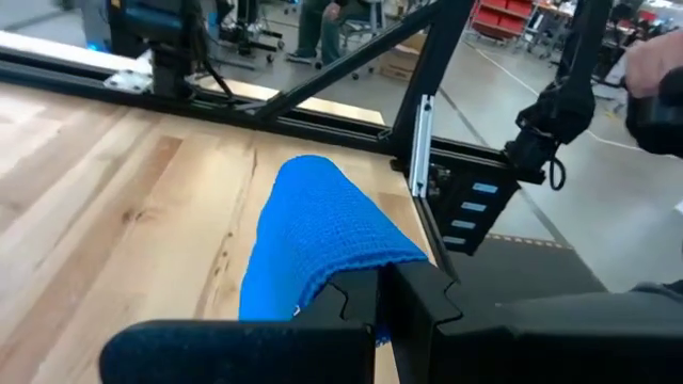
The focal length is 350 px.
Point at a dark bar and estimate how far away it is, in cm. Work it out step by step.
Location: (446, 28)
Edge pixels: (414, 71), (440, 81)
Apparent span = sqrt((440 - 414)^2 + (81 - 71)^2) = 28 px
Real span ≈ 4.0 cm
Distance from the camera = focal length * real span / apparent span = 350 * 4.0 / 28 = 50.0 cm
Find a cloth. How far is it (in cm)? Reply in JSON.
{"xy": [326, 233], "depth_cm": 10.2}
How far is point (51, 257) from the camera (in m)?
0.282
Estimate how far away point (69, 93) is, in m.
0.481
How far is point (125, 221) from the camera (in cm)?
33.1
